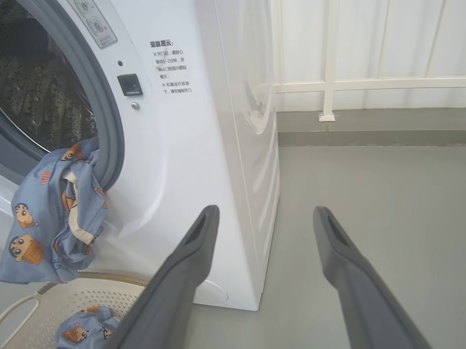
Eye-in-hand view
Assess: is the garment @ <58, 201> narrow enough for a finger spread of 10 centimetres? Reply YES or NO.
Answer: NO.
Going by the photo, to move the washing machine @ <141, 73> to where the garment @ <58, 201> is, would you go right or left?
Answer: Left.
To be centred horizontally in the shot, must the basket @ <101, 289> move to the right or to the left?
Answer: Right.
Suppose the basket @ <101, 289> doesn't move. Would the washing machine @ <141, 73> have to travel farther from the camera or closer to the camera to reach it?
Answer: Farther.
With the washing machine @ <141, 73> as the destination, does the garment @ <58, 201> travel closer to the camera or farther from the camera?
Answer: Closer.
